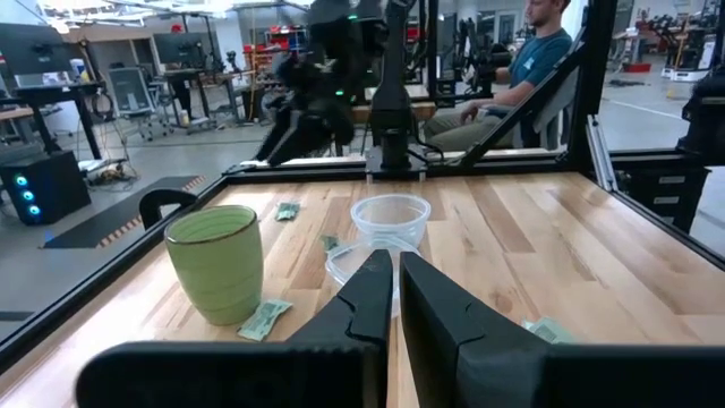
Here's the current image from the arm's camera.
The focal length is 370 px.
Vertically, in the tool's frame, how far is it from the tool tip's line to the green cup?
[A] up: 0.124 metres
[B] down: 0.124 metres

[B] down: 0.124 metres

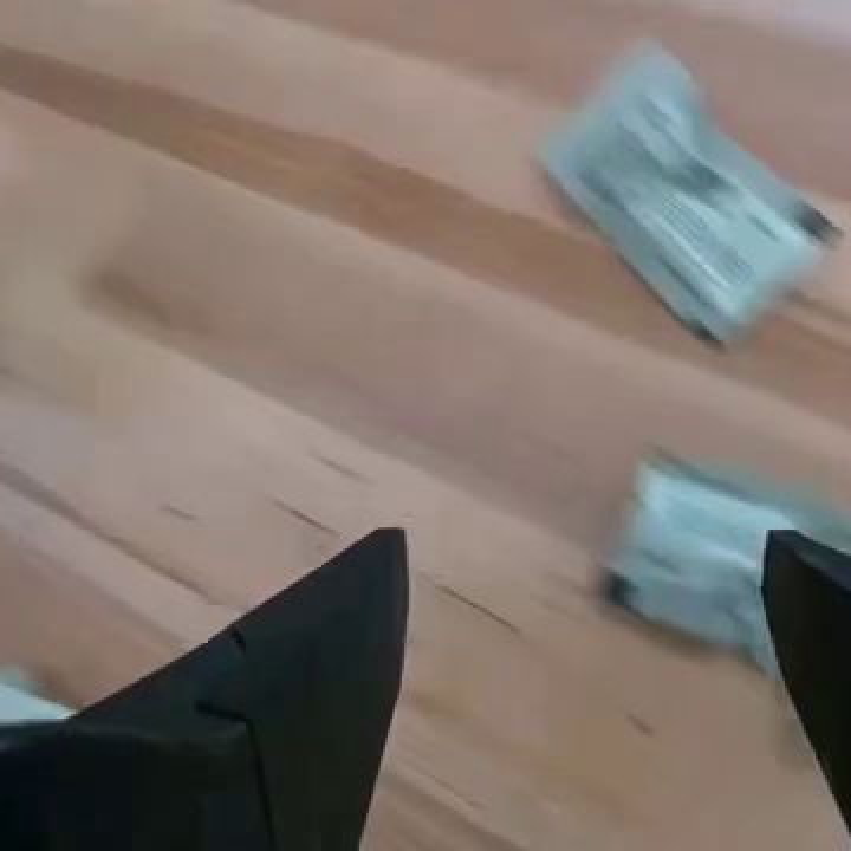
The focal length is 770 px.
Vertically, in the tool's frame, how far is it from the tool tip's line to the small pale green packet at (712, 228)?
[A] down: 0.039 metres
[B] up: 0.039 metres

[B] up: 0.039 metres

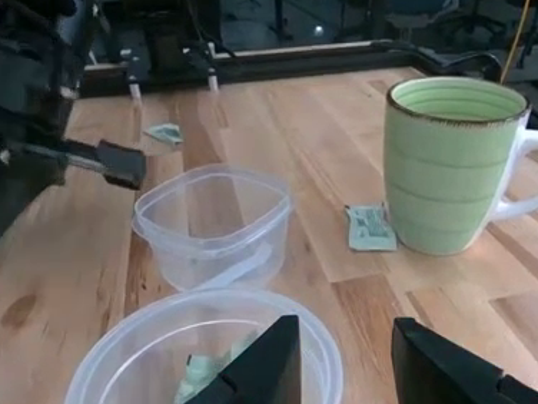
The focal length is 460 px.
Vertically, in the tool's frame, how far is it from the tool tip's line to the green mug?
[A] down: 0.026 metres
[B] up: 0.026 metres

[B] up: 0.026 metres

